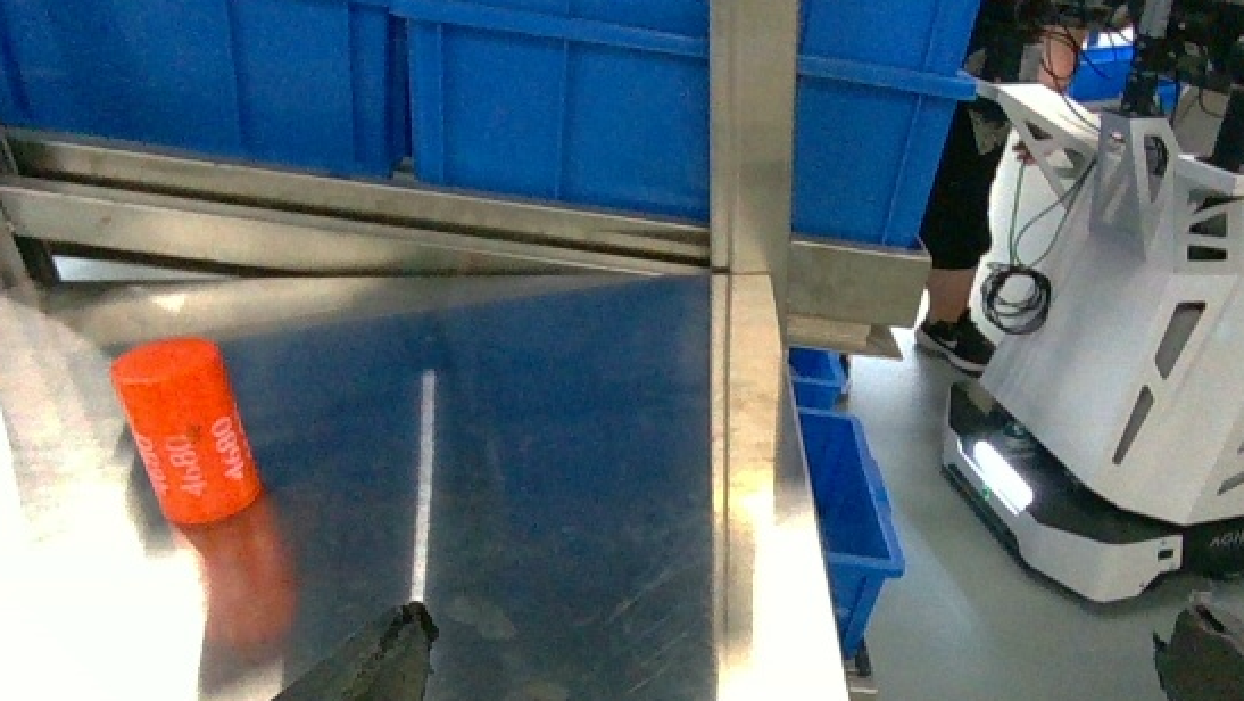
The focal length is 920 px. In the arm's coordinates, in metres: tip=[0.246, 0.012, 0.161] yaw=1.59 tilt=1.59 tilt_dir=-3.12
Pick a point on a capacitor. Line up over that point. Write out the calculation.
Capacitor: at (185, 431)
Where the gripper would land: below the image
Gap right in the image ≈ -0.262 m
Gap up in the image ≈ 0.297 m
Image right, in the arm's axes = (cos(yaw), sin(yaw)) = (cos(1.59), sin(1.59)) = (-0.019, 1.000)
Image up, in the arm's axes = (-sin(yaw), cos(yaw)) = (-1.000, -0.019)
Move = gap right × image right + gap up × image up = -0.262 × (-0.019, 1.000) + 0.297 × (-1.000, -0.019) = (-0.292, -0.268) m
New position = tip + move = (0.246, 0.012) + (-0.292, -0.268) = (-0.046, -0.256) m
Length of the move = √((-0.292)² + (-0.268)²) = 0.396 m
Lined up already (within 0.02 m)? 0.396 ≥ 0.02, so no
